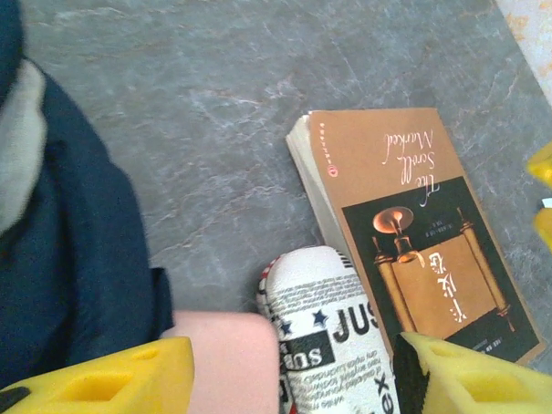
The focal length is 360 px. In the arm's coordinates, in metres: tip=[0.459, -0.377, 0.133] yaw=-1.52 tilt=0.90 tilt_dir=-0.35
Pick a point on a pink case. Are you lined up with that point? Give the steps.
Pink case: pixel (228, 365)
Where the gripper would land if it went straight down: (215, 353)
Gap right in the picture ≈ 0.007 m
Gap up in the picture ≈ -0.005 m
Picture right, in the arm's axes = (cos(yaw), sin(yaw)) = (cos(-1.52), sin(-1.52)) = (0.051, -0.999)
Picture up, in the arm's axes = (-sin(yaw), cos(yaw)) = (0.999, 0.051)
Move = gap right · picture right + gap up · picture up = 0.007 · (0.051, -0.999) + (-0.005) · (0.999, 0.051) = (-0.005, -0.007) m
Goal = tip + move = (0.459, -0.377) + (-0.005, -0.007) = (0.454, -0.384) m
Distance to move = √((-0.005)² + (-0.007)²) = 0.009 m
Lined up (within 0.02 m)? 0.009 < 0.02, so yes
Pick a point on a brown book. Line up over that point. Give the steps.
Brown book: pixel (415, 242)
Where the gripper would land if it went straight down: (215, 353)
Gap right in the picture ≈ 0.137 m
Gap up in the picture ≈ 0.071 m
Picture right, in the arm's axes = (cos(yaw), sin(yaw)) = (cos(-1.52), sin(-1.52)) = (0.051, -0.999)
Picture up, in the arm's axes = (-sin(yaw), cos(yaw)) = (0.999, 0.051)
Move = gap right · picture right + gap up · picture up = 0.137 · (0.051, -0.999) + 0.071 · (0.999, 0.051) = (0.078, -0.133) m
Goal = tip + move = (0.459, -0.377) + (0.078, -0.133) = (0.537, -0.510) m
Distance to move = √(0.078² + (-0.133)²) = 0.154 m
Lined up to begin with (within 0.02 m)? 0.154 ≥ 0.02, so no
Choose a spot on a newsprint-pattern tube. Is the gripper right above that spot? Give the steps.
Newsprint-pattern tube: pixel (328, 336)
Where the gripper would land if it went straight down: (215, 353)
Gap right in the picture ≈ 0.056 m
Gap up in the picture ≈ 0.008 m
Picture right, in the arm's axes = (cos(yaw), sin(yaw)) = (cos(-1.52), sin(-1.52)) = (0.051, -0.999)
Picture up, in the arm's axes = (-sin(yaw), cos(yaw)) = (0.999, 0.051)
Move = gap right · picture right + gap up · picture up = 0.056 · (0.051, -0.999) + 0.008 · (0.999, 0.051) = (0.011, -0.056) m
Goal = tip + move = (0.459, -0.377) + (0.011, -0.056) = (0.470, -0.433) m
Distance to move = √(0.011² + (-0.056)²) = 0.057 m
Lined up (within 0.02 m)? 0.057 ≥ 0.02, so no
